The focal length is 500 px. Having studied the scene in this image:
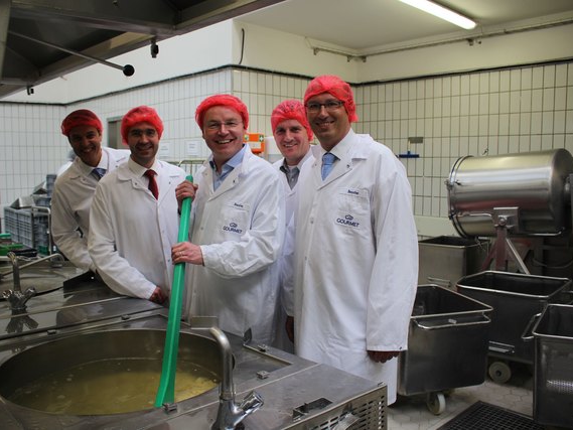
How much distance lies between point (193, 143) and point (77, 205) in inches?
98.1

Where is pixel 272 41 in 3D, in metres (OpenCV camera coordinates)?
(-0.14, -1.68, 4.82)

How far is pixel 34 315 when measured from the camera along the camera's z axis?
1.70 m

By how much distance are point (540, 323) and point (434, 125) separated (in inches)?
120

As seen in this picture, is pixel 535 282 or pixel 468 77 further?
pixel 468 77

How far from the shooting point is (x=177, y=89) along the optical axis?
511 centimetres

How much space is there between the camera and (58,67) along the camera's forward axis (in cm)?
253

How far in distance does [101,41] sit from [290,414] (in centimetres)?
176

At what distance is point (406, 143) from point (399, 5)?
1.66 m

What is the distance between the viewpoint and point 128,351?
5.08 ft

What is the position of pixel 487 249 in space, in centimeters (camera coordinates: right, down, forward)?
(160, 27, 401)

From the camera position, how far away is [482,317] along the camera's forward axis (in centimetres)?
272

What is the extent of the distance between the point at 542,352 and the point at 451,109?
10.8 ft

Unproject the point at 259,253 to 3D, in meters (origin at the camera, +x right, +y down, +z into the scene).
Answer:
(-0.10, 0.14, 1.75)

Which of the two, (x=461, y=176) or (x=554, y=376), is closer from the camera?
(x=554, y=376)

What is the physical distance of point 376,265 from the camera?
167 cm

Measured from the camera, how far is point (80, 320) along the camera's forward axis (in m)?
1.62

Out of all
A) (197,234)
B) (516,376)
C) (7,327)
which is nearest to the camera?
(7,327)

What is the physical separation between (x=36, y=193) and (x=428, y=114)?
4.55 m

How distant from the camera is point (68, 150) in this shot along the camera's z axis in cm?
726

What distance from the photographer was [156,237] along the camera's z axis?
213 cm

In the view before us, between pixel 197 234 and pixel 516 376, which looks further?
pixel 516 376

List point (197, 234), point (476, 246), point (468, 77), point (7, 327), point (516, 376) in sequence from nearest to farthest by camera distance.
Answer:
point (7, 327) < point (197, 234) < point (516, 376) < point (476, 246) < point (468, 77)
